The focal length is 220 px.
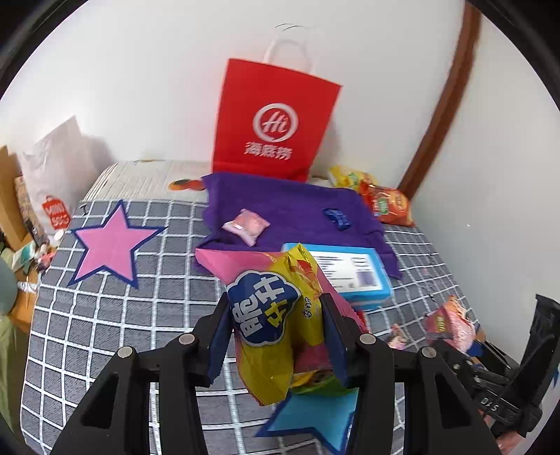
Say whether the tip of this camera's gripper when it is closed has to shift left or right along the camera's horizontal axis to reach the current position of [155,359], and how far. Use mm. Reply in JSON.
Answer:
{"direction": "left", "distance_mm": 48}

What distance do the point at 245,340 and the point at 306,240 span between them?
11.98 inches

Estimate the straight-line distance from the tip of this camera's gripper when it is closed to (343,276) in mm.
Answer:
168

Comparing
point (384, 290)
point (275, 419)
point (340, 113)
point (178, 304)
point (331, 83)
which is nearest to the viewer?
point (275, 419)

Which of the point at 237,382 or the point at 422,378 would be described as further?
the point at 237,382

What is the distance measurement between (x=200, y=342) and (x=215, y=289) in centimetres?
20.8

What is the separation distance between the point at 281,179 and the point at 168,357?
0.433 metres

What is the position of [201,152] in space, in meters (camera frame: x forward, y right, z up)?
(0.496, -0.194, 0.233)

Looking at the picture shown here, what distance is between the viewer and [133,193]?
363mm

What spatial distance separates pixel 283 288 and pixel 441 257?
76.5cm

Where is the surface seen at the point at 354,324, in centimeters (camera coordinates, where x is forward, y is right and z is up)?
(8.8, 3.5, -3.7)

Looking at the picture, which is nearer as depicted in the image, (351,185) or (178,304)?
(178,304)

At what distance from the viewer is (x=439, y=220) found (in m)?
0.603

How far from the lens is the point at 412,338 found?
288 millimetres

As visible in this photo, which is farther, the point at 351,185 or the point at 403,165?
the point at 403,165

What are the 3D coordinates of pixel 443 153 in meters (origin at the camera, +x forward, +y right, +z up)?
(0.549, 0.600, 0.322)

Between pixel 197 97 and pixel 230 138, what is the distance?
0.156m

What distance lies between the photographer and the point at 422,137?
584mm

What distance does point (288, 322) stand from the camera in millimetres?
103

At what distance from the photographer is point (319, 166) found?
24.02 inches

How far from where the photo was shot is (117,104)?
325 millimetres

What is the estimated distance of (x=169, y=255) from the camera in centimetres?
29.1

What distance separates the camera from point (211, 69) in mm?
347

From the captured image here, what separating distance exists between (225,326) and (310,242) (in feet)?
0.998

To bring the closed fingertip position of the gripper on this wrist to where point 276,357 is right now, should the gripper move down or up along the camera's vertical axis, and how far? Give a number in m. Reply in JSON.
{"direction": "down", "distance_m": 0.022}

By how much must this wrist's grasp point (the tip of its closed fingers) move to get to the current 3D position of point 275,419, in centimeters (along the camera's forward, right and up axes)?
(4.2, 0.0, -15.2)

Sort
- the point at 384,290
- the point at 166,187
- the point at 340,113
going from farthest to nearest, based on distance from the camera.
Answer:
the point at 340,113, the point at 166,187, the point at 384,290
